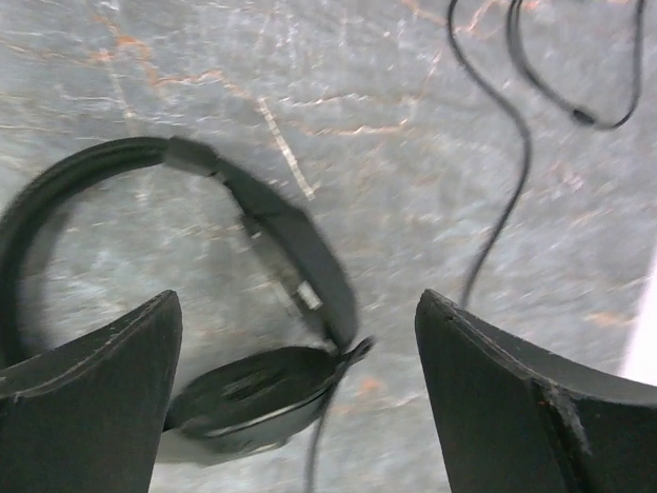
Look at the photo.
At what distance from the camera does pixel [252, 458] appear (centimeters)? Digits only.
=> 28.1
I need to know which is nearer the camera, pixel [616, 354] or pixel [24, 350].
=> pixel [24, 350]
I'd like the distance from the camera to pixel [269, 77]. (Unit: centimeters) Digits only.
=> 27.4
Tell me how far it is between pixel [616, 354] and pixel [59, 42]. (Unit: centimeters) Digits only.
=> 49.4
